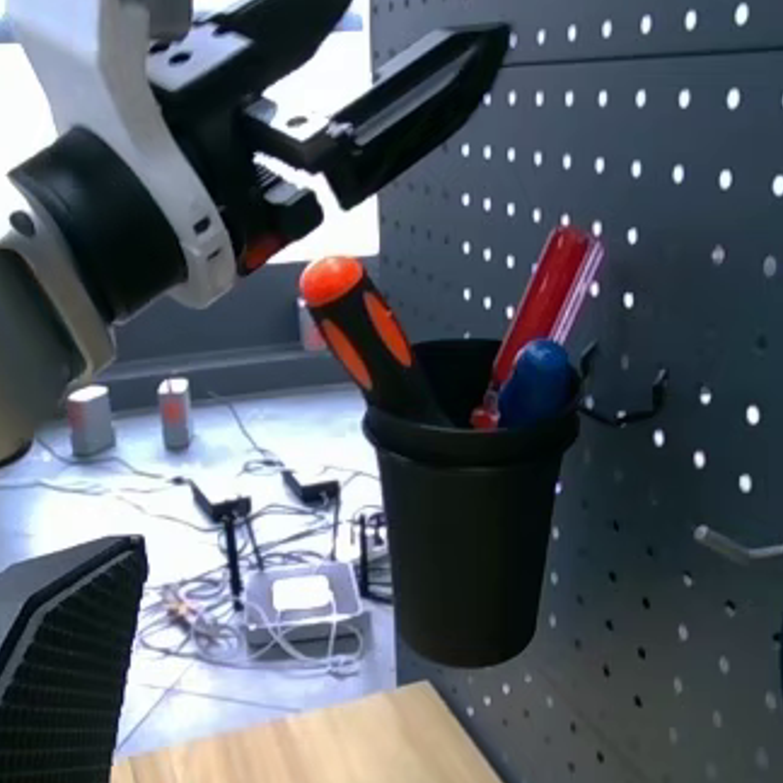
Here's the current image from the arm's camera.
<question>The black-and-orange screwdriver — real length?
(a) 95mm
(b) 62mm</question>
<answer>(b) 62mm</answer>
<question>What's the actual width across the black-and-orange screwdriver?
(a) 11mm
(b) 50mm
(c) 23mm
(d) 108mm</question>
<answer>(c) 23mm</answer>
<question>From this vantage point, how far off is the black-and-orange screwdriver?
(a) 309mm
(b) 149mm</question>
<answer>(a) 309mm</answer>
